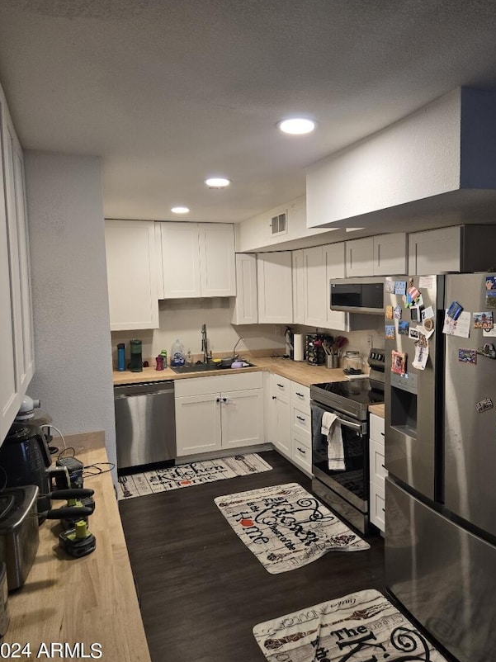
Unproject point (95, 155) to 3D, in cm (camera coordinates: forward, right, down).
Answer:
(231, -77, -89)

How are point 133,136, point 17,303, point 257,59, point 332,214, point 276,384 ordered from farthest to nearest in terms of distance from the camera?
1. point 276,384
2. point 332,214
3. point 133,136
4. point 17,303
5. point 257,59

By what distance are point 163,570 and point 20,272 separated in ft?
6.30

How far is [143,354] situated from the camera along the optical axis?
468cm

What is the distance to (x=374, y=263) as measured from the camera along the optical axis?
3.14m

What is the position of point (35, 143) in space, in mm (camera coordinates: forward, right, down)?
(2108, -980, -868)

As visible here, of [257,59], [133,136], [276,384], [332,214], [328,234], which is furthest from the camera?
[276,384]

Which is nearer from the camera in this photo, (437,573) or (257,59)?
(257,59)

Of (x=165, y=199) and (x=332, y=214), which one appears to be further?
(x=165, y=199)

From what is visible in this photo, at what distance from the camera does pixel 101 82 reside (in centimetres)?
150

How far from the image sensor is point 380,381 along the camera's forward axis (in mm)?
3255

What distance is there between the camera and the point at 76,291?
2363 mm

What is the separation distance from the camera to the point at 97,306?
2398 millimetres

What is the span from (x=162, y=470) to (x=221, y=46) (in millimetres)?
3658

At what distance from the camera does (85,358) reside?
2397mm

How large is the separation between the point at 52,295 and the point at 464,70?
6.57 feet

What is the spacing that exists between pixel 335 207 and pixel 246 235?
2260 millimetres

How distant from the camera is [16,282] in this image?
1.61 meters

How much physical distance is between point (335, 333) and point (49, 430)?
113 inches

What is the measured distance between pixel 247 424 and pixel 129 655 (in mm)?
3381

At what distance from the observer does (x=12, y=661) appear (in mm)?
1087

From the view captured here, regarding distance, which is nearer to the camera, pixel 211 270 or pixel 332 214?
pixel 332 214

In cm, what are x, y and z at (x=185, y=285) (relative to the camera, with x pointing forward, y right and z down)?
(458, -63, -46)
